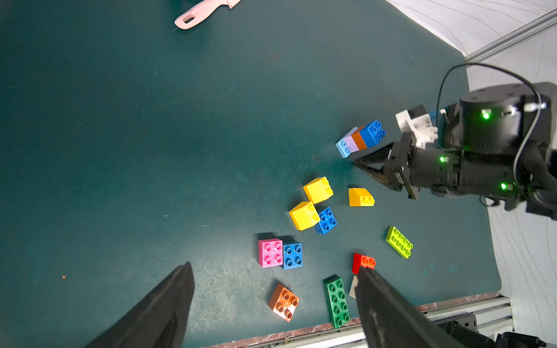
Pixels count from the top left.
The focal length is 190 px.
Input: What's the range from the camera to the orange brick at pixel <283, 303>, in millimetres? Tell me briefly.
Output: About 273mm.
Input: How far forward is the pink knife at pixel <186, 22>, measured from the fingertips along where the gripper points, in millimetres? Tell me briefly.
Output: Roughly 287mm.
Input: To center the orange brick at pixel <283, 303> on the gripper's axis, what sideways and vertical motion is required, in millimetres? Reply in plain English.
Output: 11mm right and 191mm down to line up with the orange brick at pixel <283, 303>.
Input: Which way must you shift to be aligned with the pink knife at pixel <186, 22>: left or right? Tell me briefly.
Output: That's left.
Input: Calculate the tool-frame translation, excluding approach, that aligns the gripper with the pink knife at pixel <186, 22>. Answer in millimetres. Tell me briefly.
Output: Move 132mm left and 141mm up.
